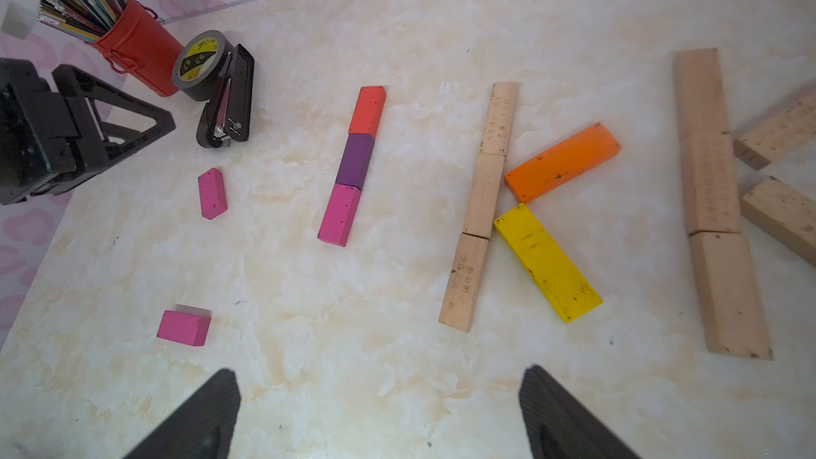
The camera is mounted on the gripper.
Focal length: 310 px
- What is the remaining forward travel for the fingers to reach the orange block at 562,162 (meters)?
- Roughly 0.198 m.
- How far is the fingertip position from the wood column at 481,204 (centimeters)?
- Roughly 21.9 cm.
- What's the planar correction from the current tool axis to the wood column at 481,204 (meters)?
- 0.096 m right / 0.035 m down.
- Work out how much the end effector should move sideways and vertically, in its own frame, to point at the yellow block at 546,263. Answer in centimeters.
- 13.8 cm right / 6.0 cm down.
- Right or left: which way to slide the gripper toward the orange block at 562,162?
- Right.
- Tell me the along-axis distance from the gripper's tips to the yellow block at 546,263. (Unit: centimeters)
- Roughly 14.4 cm.
